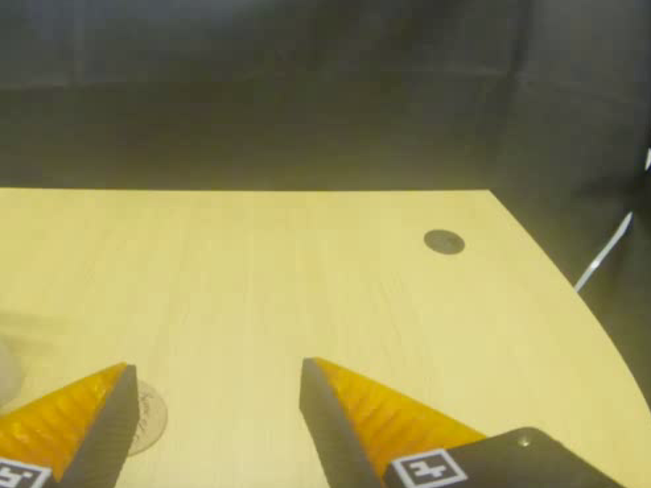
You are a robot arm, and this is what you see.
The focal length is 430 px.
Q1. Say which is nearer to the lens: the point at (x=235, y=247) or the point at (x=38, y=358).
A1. the point at (x=38, y=358)

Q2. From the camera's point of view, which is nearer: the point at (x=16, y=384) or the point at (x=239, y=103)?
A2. the point at (x=16, y=384)

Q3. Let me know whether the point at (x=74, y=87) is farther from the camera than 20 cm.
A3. yes

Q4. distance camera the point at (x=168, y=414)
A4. 28.9 cm

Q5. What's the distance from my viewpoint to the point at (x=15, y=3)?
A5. 40.9 cm

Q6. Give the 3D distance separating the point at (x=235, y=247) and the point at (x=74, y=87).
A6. 36.3 cm

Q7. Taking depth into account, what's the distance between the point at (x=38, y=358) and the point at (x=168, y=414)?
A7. 13.9 cm

